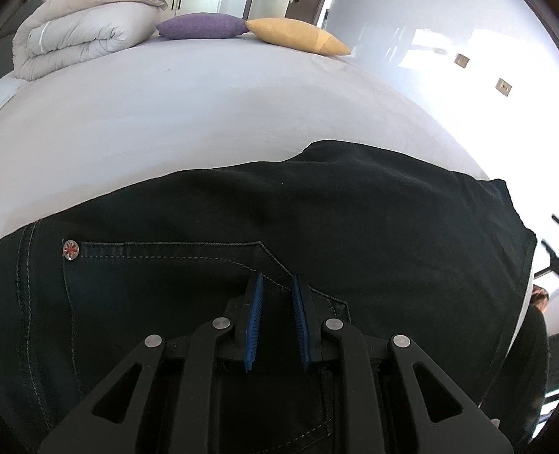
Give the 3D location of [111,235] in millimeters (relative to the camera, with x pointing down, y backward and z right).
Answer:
(5, -101, -96)

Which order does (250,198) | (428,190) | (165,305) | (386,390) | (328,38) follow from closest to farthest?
(386,390), (165,305), (250,198), (428,190), (328,38)

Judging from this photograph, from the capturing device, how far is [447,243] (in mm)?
159

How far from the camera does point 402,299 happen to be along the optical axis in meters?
0.124

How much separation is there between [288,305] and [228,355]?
5.5cm

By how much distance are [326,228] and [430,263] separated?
9.2 centimetres

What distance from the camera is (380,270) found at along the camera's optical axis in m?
0.132

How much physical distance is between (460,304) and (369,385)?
0.475 ft

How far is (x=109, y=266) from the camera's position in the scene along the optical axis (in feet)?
0.306

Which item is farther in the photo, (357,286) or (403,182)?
(403,182)

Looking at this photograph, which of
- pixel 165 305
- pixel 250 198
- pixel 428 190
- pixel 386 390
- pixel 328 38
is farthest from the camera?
pixel 328 38

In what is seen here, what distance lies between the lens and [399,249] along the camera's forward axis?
14.4 centimetres

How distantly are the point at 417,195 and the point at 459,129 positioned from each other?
49.81 inches

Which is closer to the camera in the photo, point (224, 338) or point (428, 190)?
point (224, 338)

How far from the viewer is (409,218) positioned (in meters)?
0.160

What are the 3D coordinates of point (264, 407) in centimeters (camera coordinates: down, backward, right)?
(8.8, -8.3, -0.7)

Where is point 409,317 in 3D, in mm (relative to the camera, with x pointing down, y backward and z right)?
(58, -118, 84)

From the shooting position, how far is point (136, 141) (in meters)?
0.194

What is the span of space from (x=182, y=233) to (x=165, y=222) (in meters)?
0.012

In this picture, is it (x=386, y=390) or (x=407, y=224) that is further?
(x=407, y=224)

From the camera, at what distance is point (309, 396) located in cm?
8.8

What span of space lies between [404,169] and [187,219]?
20.6cm

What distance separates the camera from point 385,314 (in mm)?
118
